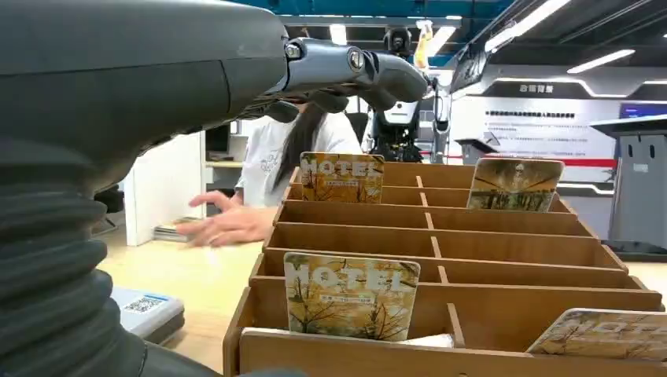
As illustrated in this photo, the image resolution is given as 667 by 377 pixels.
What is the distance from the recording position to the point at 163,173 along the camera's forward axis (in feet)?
1.695

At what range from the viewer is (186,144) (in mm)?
574

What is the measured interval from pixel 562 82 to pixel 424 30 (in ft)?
13.646

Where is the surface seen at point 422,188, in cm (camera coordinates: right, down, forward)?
(6.2, -0.1, 24.8)

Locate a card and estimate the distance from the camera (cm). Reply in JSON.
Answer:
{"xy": [350, 295], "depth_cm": 14.1}

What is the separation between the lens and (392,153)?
2.055 meters

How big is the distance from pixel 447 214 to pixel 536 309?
0.081 m

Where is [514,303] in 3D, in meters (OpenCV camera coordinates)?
(0.082, 0.053, 0.155)

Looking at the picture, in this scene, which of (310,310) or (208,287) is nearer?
(310,310)

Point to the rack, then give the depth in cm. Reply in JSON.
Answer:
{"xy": [440, 268], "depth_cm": 17.6}

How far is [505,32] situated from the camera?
11.892 feet

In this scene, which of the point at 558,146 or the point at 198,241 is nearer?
the point at 198,241

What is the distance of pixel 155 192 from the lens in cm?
50.0

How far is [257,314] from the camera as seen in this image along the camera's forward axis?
0.556 feet

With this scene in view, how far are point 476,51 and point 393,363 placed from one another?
4435 millimetres

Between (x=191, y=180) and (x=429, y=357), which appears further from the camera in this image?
(x=191, y=180)

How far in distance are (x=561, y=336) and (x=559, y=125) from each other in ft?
19.248

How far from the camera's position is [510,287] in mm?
155

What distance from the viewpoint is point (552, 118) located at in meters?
4.948
